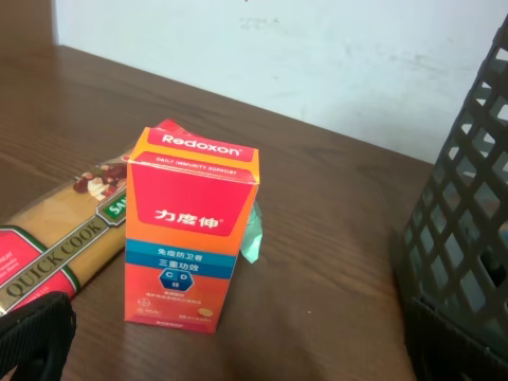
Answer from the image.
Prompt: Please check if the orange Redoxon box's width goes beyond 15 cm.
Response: no

